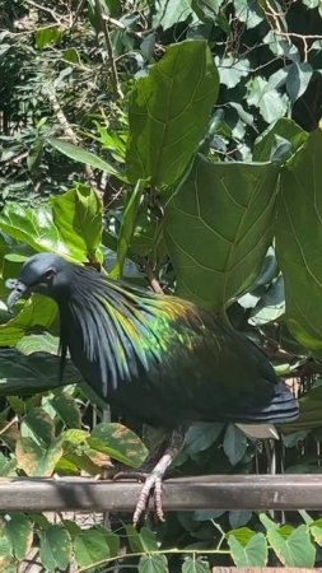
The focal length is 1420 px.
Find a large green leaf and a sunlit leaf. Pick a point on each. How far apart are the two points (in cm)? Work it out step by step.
Large green leaf: at (220, 228), depth ≈ 171.9 cm
Sunlit leaf: at (171, 113), depth ≈ 175.6 cm
Gap across the image ≈ 15.5 cm
Depth gap = 175.6 - 171.9 = 3.7 cm
Total distance = √(gap across the image² + depth gap²) = √(15.5² + 3.7²) = 15.9 cm
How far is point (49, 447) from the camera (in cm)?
164.8
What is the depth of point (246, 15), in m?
2.389
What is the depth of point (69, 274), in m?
1.523
